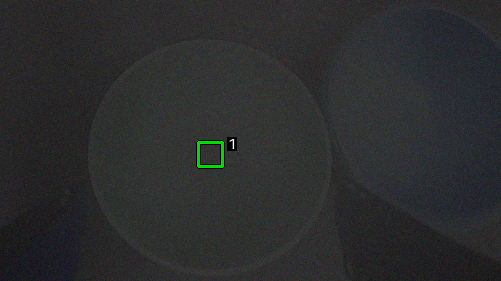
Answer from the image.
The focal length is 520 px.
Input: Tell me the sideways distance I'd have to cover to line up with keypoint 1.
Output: left: 0.1 in
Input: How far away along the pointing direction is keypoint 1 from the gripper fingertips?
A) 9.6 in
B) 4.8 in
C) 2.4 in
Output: A
